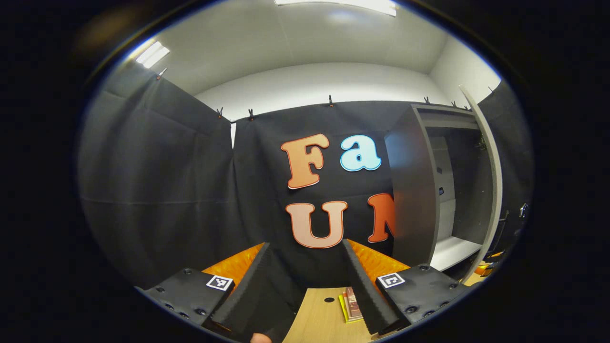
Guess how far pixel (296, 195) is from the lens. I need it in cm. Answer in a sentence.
The range from the camera to pixel (296, 195) is 87.3 cm.
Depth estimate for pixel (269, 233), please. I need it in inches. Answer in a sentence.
The distance between the lens and pixel (269, 233) is 34.0 in.
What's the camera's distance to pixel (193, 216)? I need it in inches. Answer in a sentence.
In this image, the depth of pixel (193, 216) is roughly 19.5 in.
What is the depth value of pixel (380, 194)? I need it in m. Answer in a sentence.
The distance from the camera to pixel (380, 194) is 0.754 m.
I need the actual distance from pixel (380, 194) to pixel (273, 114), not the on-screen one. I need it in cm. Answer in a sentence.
As the crow flies, pixel (380, 194) to pixel (273, 114) is 93.0 cm.
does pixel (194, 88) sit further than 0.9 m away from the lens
yes
